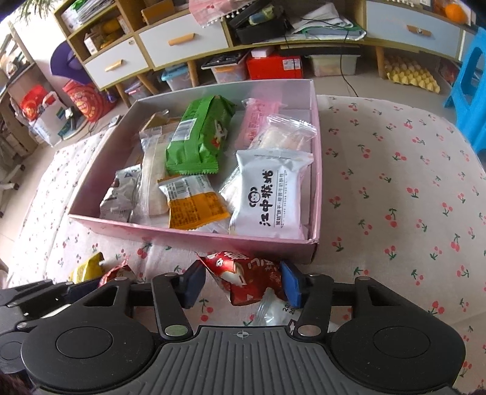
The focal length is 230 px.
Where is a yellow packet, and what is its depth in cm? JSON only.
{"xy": [194, 204], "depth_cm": 18.5}
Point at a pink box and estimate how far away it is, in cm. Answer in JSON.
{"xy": [296, 95], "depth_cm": 23.9}
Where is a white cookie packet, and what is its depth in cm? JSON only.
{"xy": [267, 210], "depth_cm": 16.8}
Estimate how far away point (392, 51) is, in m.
0.727
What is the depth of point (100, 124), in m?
1.109
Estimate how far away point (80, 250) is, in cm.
22.6
